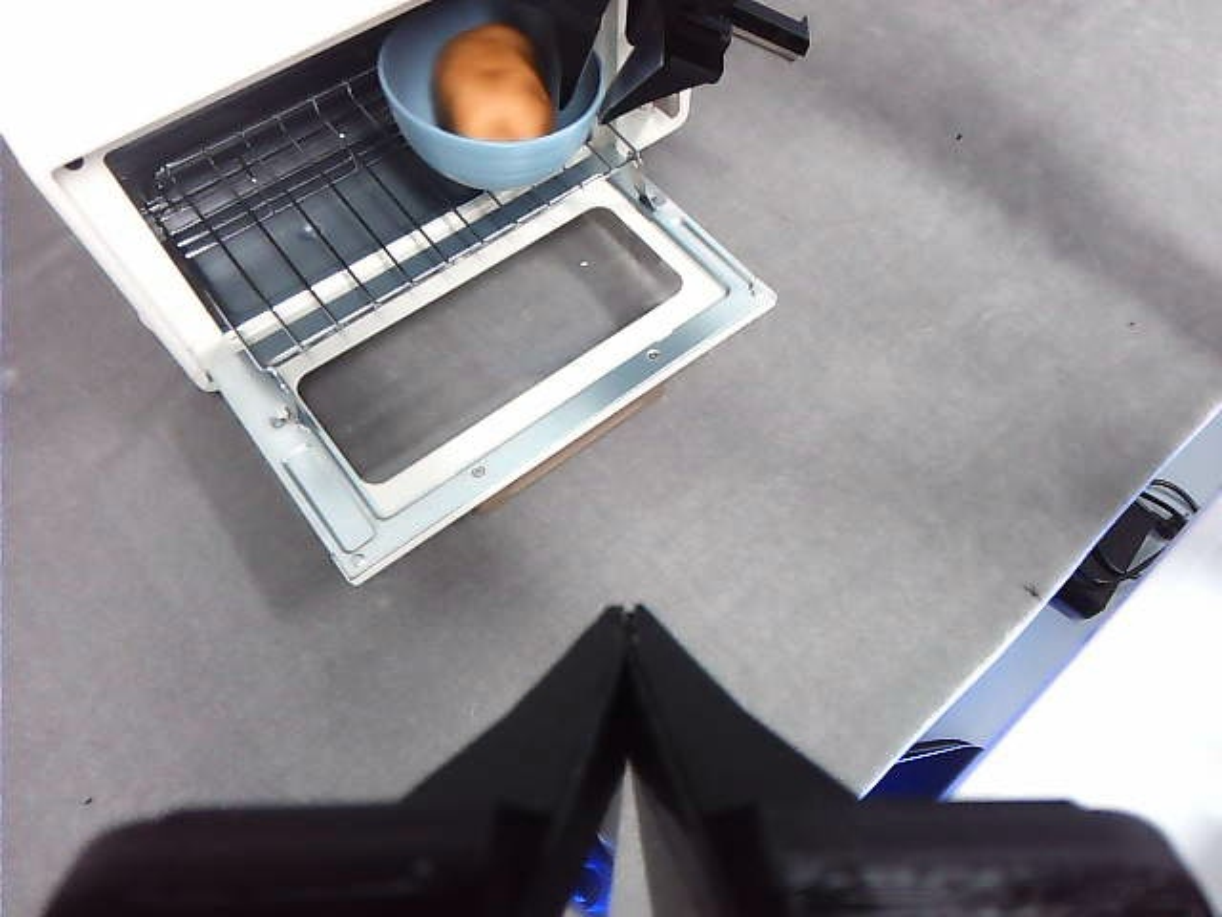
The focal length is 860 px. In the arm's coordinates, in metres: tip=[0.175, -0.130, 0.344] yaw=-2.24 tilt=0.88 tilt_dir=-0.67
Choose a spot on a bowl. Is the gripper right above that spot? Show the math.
Bowl: pixel (430, 125)
Spot straight below the gripper: (637, 876)
Offset right in the image ≈ -0.106 m
Offset up in the image ≈ 0.356 m
Image right, in the arm's axes = (cos(yaw), sin(yaw)) = (cos(-2.24), sin(-2.24)) = (-0.620, -0.784)
Image up, in the arm's axes = (-sin(yaw), cos(yaw)) = (0.784, -0.620)
Move = offset right × image right + offset up × image up = -0.106 × (-0.620, -0.784) + 0.356 × (0.784, -0.620) = (0.345, -0.138) m
New position = tip + move = (0.175, -0.130) + (0.345, -0.138) = (0.520, -0.268) m
Distance to move = √(0.345² + (-0.138)²) = 0.372 m
Lined up (within 0.02 m)? 0.372 ≥ 0.02, so no
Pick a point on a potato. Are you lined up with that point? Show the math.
Potato: pixel (495, 83)
Spot straight below the gripper: (637, 876)
Offset right in the image ≈ -0.069 m
Offset up in the image ≈ 0.375 m
Image right, in the arm's axes = (cos(yaw), sin(yaw)) = (cos(-2.24), sin(-2.24)) = (-0.620, -0.784)
Image up, in the arm's axes = (-sin(yaw), cos(yaw)) = (0.784, -0.620)
Move = offset right × image right + offset up × image up = -0.069 × (-0.620, -0.784) + 0.375 × (0.784, -0.620) = (0.337, -0.178) m
New position = tip + move = (0.175, -0.130) + (0.337, -0.178) = (0.512, -0.308) m
Distance to move = √(0.337² + (-0.178)²) = 0.381 m
Lined up (within 0.02 m)? 0.381 ≥ 0.02, so no
